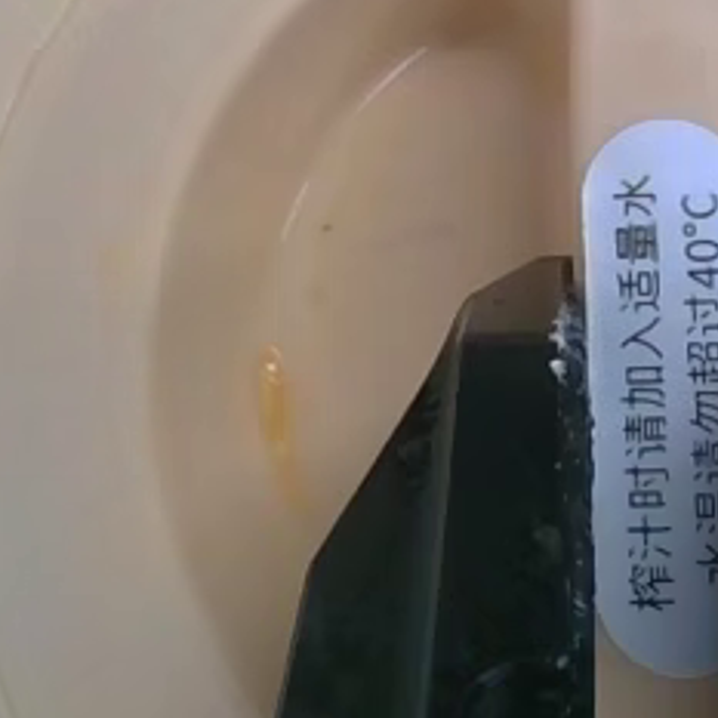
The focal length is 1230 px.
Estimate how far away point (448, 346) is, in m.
0.080
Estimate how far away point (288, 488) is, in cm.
11.1
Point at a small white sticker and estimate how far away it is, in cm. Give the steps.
Pixel: (667, 195)
Endpoints: (665, 121), (685, 675)
Apparent size = √((685 - 665)² + (675 - 121)²) = 554 px
Physical size ≈ 4.1 cm
Depth = focal length × physical size / apparent size = 1230 × 4.1 / 554 = 9.1 cm
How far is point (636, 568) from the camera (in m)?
0.087
